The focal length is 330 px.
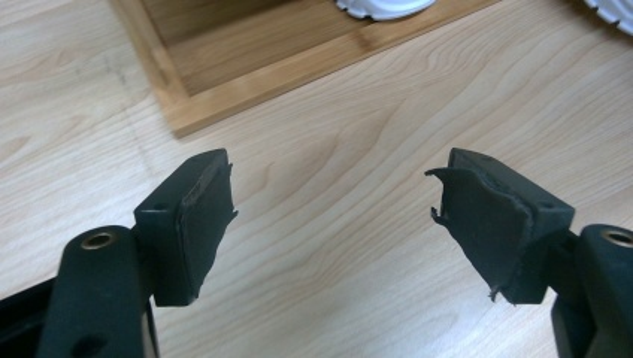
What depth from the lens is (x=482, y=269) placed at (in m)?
0.089

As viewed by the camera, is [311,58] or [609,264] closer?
[609,264]

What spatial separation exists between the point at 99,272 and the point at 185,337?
0.427 ft

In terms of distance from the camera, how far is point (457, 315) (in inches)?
7.08

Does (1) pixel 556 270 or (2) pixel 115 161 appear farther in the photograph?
(2) pixel 115 161

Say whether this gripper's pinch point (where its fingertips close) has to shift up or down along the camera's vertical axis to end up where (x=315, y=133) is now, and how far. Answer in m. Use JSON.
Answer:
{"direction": "up", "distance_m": 0.027}

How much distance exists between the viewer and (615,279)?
5.7 centimetres

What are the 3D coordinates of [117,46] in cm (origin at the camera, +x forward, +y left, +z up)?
(24.6, 15.3, 10.1)

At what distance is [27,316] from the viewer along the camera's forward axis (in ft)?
0.202

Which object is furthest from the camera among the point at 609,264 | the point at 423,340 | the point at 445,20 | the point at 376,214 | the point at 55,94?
the point at 445,20

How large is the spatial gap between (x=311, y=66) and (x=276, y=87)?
0.031m

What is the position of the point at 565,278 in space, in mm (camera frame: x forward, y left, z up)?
(70, -54, -21)

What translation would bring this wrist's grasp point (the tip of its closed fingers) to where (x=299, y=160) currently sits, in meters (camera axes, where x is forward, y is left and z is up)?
(0.106, 0.016, 0.008)

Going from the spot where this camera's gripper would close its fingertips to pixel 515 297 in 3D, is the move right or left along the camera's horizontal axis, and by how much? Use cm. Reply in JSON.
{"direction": "right", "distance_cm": 4.4}

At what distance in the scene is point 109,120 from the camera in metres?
0.221

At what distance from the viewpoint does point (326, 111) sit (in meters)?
0.230

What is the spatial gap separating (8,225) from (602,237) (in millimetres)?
272

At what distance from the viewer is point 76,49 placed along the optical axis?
0.243m

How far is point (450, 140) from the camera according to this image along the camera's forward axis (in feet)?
0.735

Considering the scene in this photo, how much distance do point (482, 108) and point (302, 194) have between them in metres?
0.148

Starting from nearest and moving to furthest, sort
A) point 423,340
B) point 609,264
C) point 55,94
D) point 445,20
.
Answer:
point 609,264, point 423,340, point 55,94, point 445,20

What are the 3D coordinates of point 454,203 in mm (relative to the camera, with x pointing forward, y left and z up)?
(102, -43, -8)

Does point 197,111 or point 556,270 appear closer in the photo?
point 556,270

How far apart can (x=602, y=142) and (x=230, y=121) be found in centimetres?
26.3

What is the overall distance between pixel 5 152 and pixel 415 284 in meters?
0.271

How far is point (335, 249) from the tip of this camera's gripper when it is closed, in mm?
96

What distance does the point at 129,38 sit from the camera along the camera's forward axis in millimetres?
238
